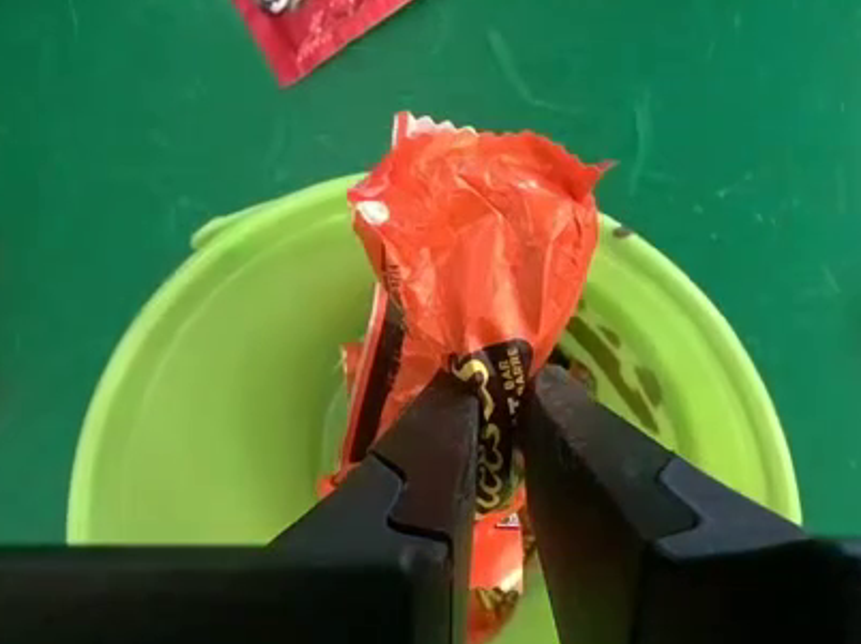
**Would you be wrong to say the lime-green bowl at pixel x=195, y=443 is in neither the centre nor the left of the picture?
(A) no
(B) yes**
(B)

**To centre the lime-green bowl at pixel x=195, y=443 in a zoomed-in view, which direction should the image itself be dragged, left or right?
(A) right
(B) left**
(A)

